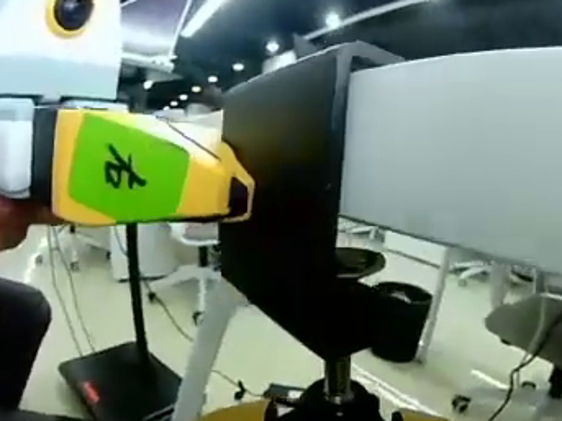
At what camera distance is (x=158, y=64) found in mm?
645

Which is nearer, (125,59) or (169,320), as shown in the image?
(125,59)

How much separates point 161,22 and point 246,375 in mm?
1128

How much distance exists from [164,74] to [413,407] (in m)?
1.227

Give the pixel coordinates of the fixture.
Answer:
[294,199]

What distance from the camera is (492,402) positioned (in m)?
0.939

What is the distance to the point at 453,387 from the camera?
1.068 metres

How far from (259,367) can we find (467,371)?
0.864 meters

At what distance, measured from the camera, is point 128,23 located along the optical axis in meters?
0.705

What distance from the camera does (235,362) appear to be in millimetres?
1225

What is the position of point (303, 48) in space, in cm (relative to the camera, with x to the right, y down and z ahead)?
(11.1, -103.6, 203.7)

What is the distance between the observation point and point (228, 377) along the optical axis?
1119 mm

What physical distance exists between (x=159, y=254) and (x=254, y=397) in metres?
1.126

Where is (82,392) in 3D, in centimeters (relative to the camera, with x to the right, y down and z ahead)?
(-61.6, 50.6, 80.0)

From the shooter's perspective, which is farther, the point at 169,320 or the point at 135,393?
the point at 169,320

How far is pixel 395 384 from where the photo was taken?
1117 millimetres

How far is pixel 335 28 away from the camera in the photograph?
13.653 feet
